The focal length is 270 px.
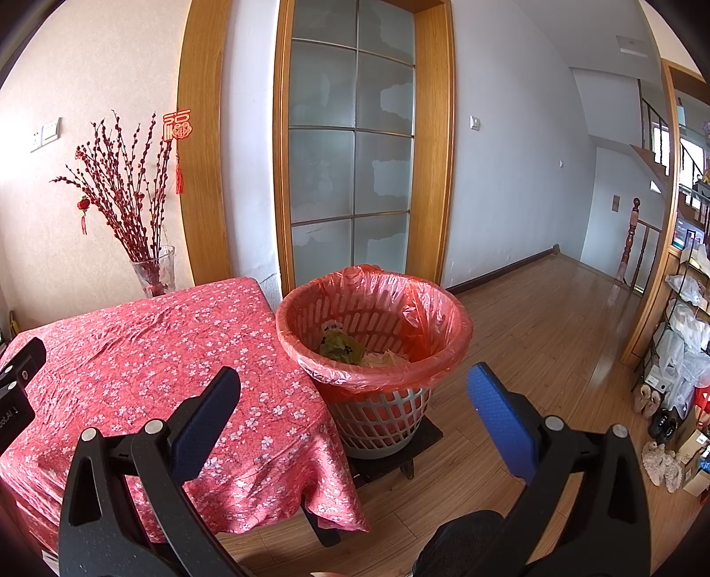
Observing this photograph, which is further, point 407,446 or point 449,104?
point 449,104

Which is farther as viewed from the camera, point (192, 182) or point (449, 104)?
point (449, 104)

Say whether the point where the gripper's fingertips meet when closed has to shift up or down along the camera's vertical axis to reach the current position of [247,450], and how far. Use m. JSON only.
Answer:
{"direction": "down", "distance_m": 0.109}

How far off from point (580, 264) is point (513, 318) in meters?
2.320

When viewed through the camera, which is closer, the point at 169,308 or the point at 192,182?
the point at 169,308

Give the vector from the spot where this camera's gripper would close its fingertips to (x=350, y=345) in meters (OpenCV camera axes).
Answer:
(-0.008, 0.069, 0.375)

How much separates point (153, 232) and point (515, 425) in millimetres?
804

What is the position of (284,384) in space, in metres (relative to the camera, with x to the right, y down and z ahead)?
(-0.076, 0.104, 0.281)

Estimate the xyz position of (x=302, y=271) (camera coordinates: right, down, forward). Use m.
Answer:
(-0.296, -0.101, 1.556)

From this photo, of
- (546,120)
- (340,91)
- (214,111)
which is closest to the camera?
(214,111)

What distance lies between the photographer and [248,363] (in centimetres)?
30.8

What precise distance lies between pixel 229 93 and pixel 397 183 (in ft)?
3.861

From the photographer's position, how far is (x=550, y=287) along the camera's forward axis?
6.914 ft

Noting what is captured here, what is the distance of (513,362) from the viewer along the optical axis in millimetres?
1263

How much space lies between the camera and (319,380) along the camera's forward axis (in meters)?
0.293

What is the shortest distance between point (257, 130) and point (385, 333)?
33.49 inches

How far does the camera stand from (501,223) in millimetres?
1956

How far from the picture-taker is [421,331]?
49.7cm

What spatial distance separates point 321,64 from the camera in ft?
3.537

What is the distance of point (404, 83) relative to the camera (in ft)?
4.435

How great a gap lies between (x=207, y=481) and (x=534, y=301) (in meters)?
2.326

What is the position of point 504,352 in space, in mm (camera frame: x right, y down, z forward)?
(841, 357, 1345)

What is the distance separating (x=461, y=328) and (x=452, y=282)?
5.324ft

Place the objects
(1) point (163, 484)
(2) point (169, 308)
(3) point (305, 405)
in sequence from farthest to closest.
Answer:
(2) point (169, 308)
(3) point (305, 405)
(1) point (163, 484)

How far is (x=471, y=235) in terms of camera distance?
1.788 meters

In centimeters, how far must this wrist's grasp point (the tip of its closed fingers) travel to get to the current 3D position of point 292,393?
17.2

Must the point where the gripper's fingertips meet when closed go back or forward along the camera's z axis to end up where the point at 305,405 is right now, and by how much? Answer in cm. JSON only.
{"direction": "forward", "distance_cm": 12.7}
